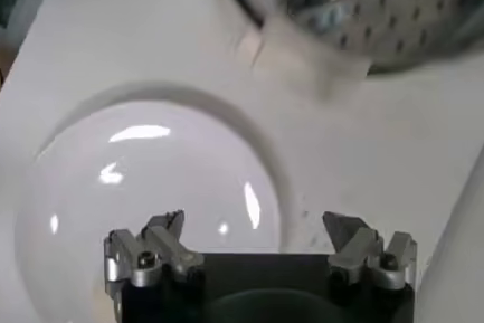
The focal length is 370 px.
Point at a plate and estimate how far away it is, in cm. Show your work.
Pixel: (150, 158)
Edges: (19, 268), (251, 148)
Size in pixels = sqrt((251 - 19)**2 + (268 - 148)**2) = 261 px
True size ~ 30.3 cm
Depth = focal length * true size / size in pixels = 370 * 30.3 / 261 = 43.0 cm
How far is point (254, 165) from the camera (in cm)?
44.7
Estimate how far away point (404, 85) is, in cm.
48.6
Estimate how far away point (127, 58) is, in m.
0.449
